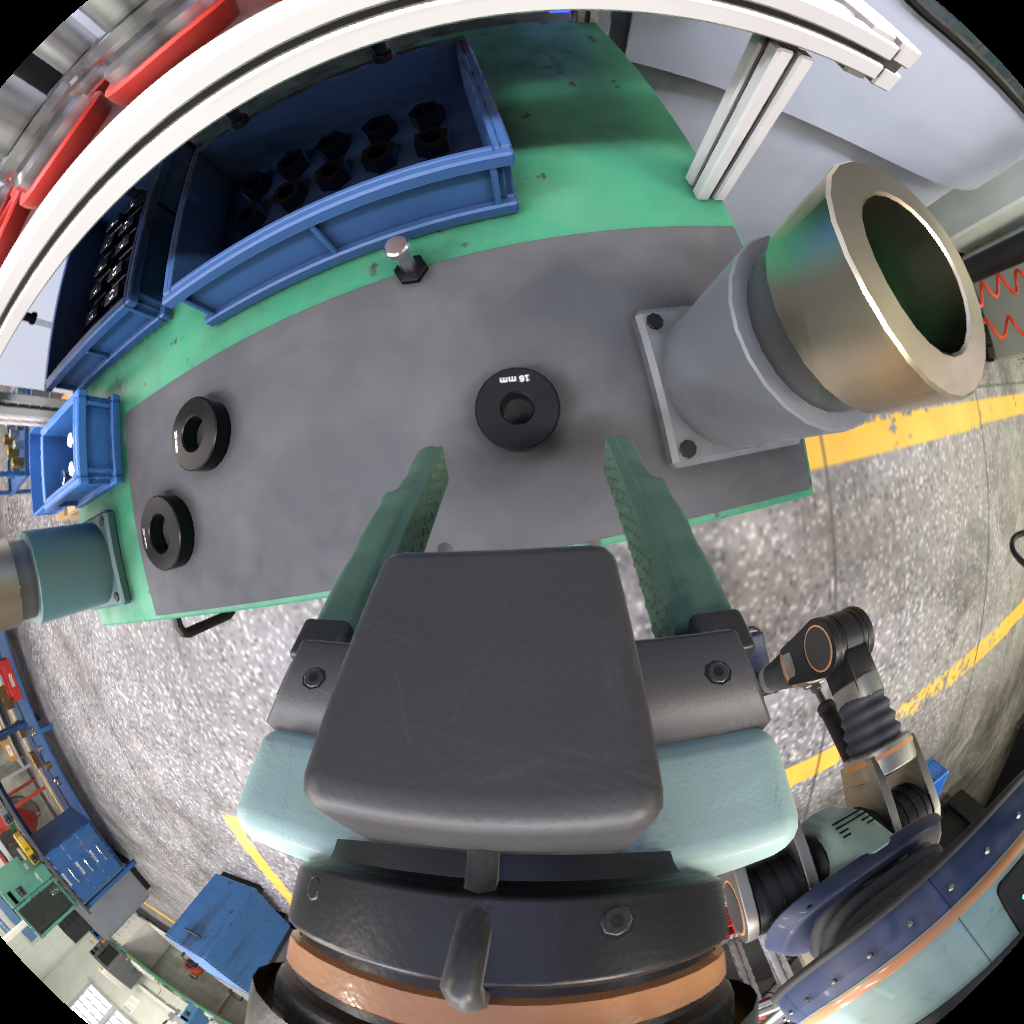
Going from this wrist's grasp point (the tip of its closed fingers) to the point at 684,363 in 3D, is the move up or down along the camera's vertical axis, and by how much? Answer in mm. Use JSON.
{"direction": "up", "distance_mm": 44}

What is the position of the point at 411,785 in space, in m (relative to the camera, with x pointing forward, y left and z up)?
(0.026, 0.008, -0.022)

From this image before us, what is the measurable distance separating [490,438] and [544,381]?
0.040 meters

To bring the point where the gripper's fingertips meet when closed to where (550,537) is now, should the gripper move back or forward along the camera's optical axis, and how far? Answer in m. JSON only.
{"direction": "forward", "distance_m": 0.051}

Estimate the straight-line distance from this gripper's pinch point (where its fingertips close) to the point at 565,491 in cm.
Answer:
5.6

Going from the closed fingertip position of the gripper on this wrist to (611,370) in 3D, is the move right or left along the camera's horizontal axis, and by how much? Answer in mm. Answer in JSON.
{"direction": "right", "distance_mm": 50}

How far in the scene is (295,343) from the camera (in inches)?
8.65

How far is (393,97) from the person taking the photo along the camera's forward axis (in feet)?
0.611

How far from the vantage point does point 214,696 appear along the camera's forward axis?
3.471 feet

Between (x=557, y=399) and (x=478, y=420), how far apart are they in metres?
0.042

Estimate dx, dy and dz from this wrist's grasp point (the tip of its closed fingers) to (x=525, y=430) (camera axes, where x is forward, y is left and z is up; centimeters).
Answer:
(3.2, -0.1, 1.8)

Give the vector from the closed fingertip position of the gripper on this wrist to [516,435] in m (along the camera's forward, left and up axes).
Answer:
(0.033, 0.003, 0.016)

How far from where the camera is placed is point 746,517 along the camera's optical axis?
906mm

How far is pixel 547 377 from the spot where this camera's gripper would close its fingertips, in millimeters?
70

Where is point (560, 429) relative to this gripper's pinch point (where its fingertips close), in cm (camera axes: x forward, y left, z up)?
(4.7, -2.1, 2.2)

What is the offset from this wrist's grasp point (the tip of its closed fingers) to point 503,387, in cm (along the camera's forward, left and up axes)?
(3.1, 1.0, 4.1)

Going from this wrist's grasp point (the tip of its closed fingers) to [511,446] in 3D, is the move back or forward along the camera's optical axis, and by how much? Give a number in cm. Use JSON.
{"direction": "forward", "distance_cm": 3.3}

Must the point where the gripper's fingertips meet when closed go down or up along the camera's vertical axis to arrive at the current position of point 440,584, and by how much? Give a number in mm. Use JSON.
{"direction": "down", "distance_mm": 31}

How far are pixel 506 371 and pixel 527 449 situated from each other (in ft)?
0.138

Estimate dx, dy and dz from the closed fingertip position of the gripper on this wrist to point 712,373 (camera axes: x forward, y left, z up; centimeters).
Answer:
(-2.8, -7.4, 3.2)
